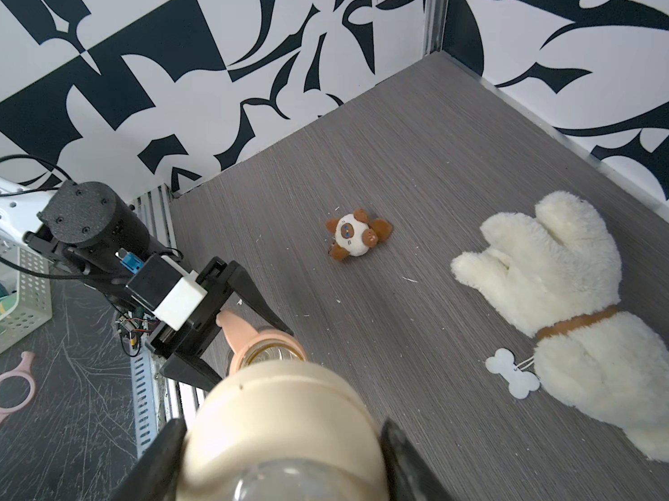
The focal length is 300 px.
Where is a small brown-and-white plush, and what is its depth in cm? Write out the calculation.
Location: (358, 232)
Edges: (334, 240), (388, 222)
Size in pixels = √((388 − 334)² + (240 − 222)²) = 57 px
Real size ≈ 10.0 cm
Distance = focal length × real size / size in pixels = 300 × 10.0 / 57 = 52.6 cm
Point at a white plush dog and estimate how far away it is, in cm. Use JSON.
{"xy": [547, 270], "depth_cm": 33.0}
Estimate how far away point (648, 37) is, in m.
0.390
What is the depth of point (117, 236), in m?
0.259
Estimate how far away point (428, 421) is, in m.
0.393
